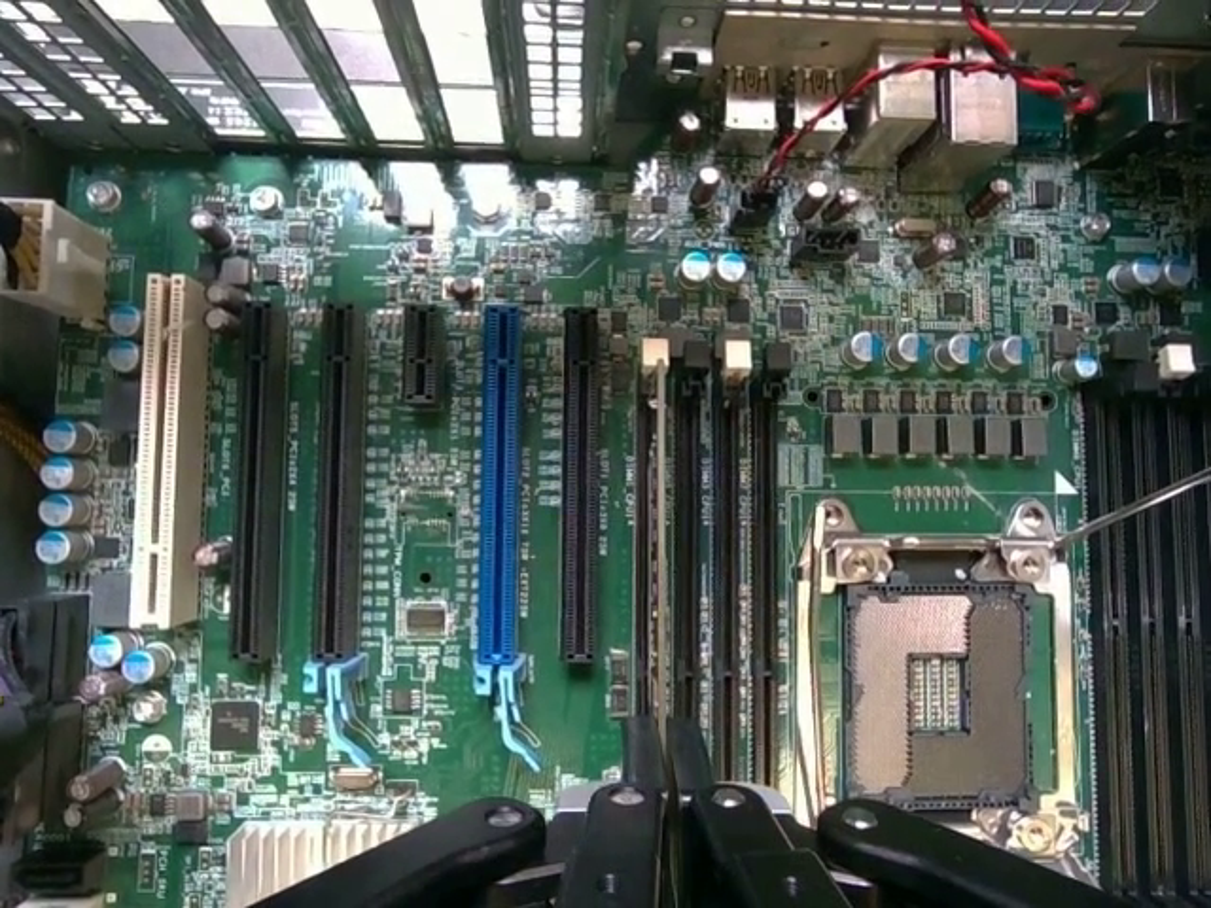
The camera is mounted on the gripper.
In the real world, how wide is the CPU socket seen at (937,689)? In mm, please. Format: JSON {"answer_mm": 50}
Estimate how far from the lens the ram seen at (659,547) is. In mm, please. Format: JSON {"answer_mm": 194}
